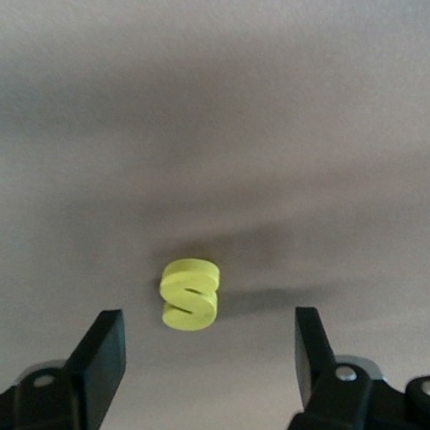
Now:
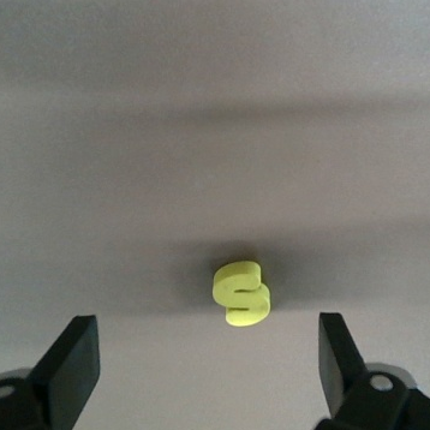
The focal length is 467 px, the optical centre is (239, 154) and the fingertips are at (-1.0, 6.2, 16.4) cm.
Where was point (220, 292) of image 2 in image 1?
[168, 285]
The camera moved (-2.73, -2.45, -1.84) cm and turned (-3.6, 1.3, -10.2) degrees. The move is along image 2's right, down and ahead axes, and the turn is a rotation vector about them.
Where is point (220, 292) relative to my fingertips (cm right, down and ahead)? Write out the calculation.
Same point in image 1: (168, 285)
Lens distortion: small
Without the rotation = (168, 285) rotated by (3.6, -1.3, 10.2) degrees = (139, 239)
Parallax in x = 139 - 220 = -81 px
Pixels from centre = 139 - 239 = -100 px
Depth = (focal length × move right - pixels from centre × move ahead) / parallax = (467 × (-2.73) - (-100) × (-1.84)) / (-81) = (-1274.91 - 184) / (-81) = -1458.91 / (-81) = 18.0 cm
Right of the camera = (x - centre x) × depth / focal length = (220 - 239) × 18.0 / 467 = -0.7 cm
Down from the camera = (y - centre y) × depth / focal length = (292 - 154) × 18.0 / 467 = 5.3 cm
From the fingertips = (right, down, depth) - fingertips = (-0.7, 5.3, 18.0) - (-1.0, 6.2, 16.4) = (0.3, -0.9, 1.6) cm
Between the fingers? no
